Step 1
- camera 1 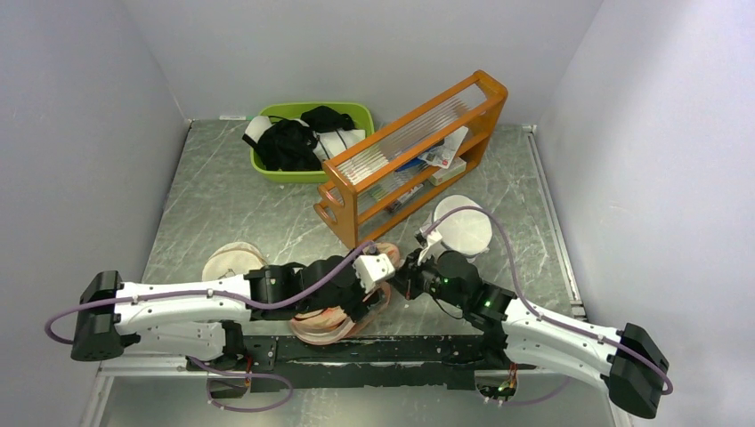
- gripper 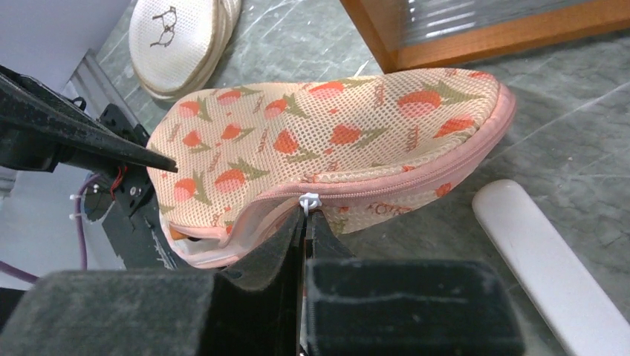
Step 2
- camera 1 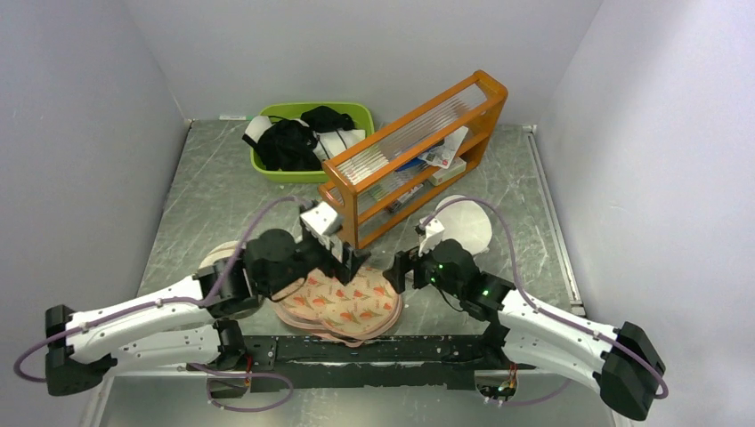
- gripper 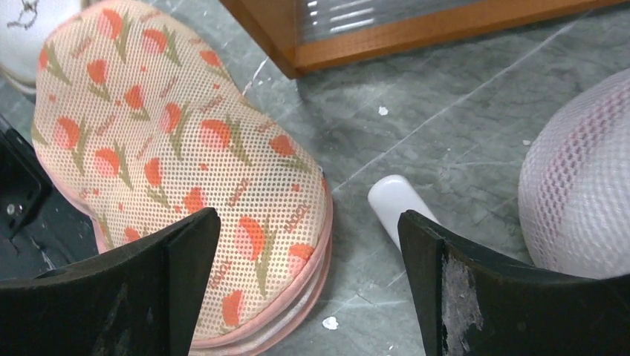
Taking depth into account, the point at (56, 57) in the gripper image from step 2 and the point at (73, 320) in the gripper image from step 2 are 31.8 cm apart.
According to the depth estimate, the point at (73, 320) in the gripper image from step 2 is 6.2 cm from the camera.
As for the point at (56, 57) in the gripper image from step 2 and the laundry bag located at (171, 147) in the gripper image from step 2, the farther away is the point at (56, 57) in the gripper image from step 2.
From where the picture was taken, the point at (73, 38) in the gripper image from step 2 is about 28.5 cm away.
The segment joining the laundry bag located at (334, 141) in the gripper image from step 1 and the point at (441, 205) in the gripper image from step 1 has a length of 9.0 cm.
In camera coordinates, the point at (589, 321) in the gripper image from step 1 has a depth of 14.6 cm.
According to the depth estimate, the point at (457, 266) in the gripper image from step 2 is 8.5 cm from the camera.
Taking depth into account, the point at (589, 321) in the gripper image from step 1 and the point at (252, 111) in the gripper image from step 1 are 23.6 cm apart.
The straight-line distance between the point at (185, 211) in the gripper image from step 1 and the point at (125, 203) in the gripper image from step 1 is 21.0 cm.
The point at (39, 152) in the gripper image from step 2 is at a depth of 26.6 cm.
